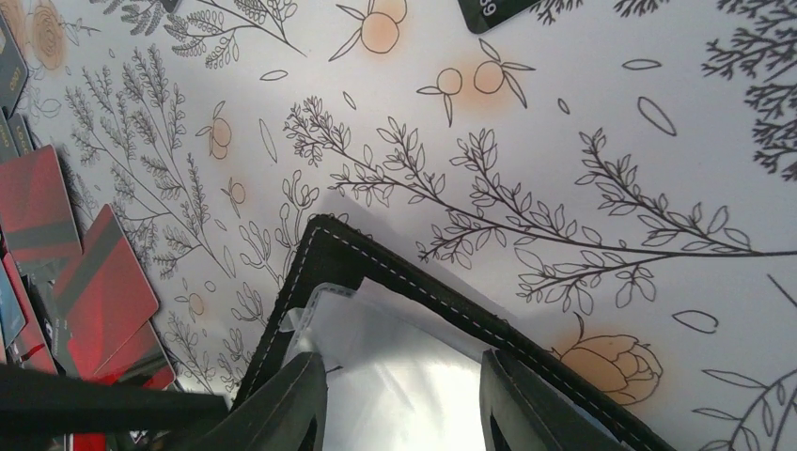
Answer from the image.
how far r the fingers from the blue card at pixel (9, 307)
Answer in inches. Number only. 11.8
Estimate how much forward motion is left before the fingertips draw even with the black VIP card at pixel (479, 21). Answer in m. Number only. 0.024
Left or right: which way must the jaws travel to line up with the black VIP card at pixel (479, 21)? right
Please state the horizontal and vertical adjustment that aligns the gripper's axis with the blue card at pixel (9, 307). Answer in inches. 10.1 to the left, 3.3 down
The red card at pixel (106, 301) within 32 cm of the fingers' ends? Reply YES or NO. YES
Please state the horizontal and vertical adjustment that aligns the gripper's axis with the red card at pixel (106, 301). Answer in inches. 5.7 to the left, 1.6 down
